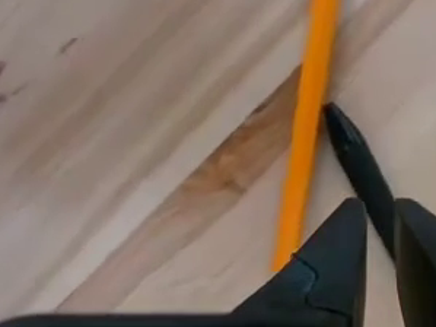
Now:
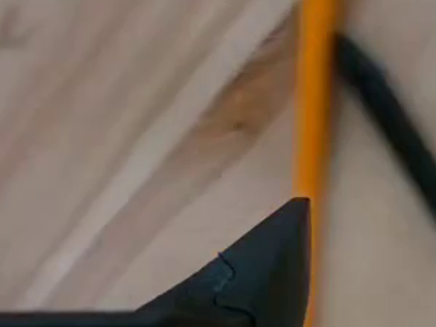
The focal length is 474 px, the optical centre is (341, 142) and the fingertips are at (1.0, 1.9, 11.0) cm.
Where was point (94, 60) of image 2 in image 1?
[86, 120]
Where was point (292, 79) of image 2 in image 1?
[285, 138]
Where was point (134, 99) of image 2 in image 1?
[125, 158]
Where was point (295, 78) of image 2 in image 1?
[290, 135]
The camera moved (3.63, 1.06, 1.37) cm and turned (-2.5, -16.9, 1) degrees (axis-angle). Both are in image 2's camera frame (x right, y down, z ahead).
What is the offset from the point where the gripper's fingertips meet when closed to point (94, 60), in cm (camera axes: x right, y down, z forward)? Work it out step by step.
Same point in image 1: (86, 120)
Lens distortion: small
With the camera's turn undone = (86, 120) rotated by (2.5, 16.9, -1) degrees = (245, 105)
Shift in x = 245 - 94 = 151 px
Pixels from centre = 245 - 341 = -96 px
Depth = (focal length * move right - pixels from centre * move ahead) / shift = (474 * 3.63 - (-96) * 1.37) / 151 = (1720.62 - (-131.52)) / 151 = 1852.14 / 151 = 12.3 cm
Right of the camera = (x - centre x) * depth / focal length = (94 - 341) * 12.3 / 474 = -6.4 cm
Down from the camera = (y - centre y) * depth / focal length = (60 - 142) * 12.3 / 474 = -2.1 cm
Offset = (right, down, depth) - fingertips = (-6.4, -2.1, 12.3) - (1.0, 1.9, 11.0) = (-7.4, -4.0, 1.3) cm
If I closed now, would that point be between the fingertips? no
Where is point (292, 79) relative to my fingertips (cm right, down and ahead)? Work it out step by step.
Same point in image 1: (285, 138)
Lens distortion: small
With the camera's turn undone = (285, 138) rotated by (2.5, 16.9, -1) degrees = (426, 117)
Shift in x = 426 - 292 = 134 px
Pixels from centre = 426 - 341 = 85 px
Depth = (focal length * move right - pixels from centre * move ahead) / shift = (474 * 3.63 - 85 * 1.37) / 134 = (1720.62 - 116.45) / 134 = 1604.17 / 134 = 12.0 cm
Right of the camera = (x - centre x) * depth / focal length = (292 - 341) * 12.0 / 474 = -1.2 cm
Down from the camera = (y - centre y) * depth / focal length = (79 - 142) * 12.0 / 474 = -1.6 cm
Offset = (right, down, depth) - fingertips = (-1.2, -1.6, 12.0) - (1.0, 1.9, 11.0) = (-2.2, -3.5, 1.0) cm
If I closed now, would that point be between the fingertips? no
